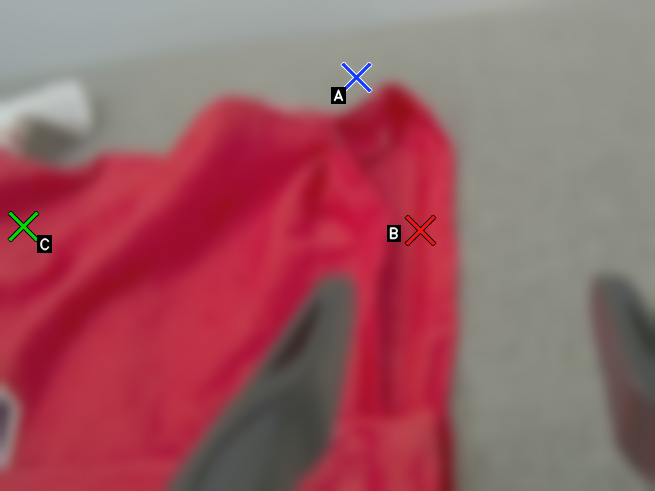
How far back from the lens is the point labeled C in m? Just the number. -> 0.316
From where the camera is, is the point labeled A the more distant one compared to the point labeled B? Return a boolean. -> True
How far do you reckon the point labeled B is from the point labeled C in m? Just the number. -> 0.194
